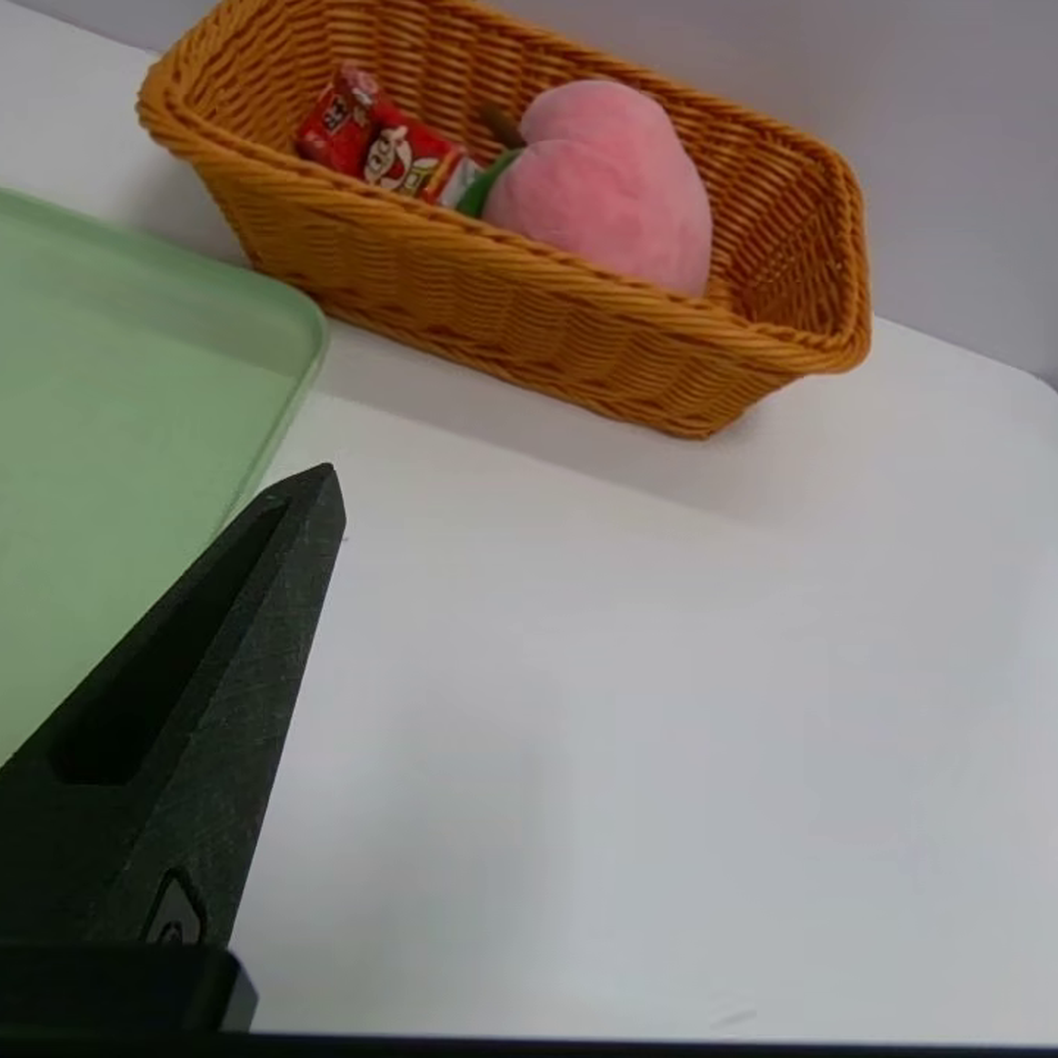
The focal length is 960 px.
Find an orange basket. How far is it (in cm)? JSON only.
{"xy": [664, 357], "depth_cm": 38.5}
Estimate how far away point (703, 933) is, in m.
0.299
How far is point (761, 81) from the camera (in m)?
0.486
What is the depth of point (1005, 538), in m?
0.476
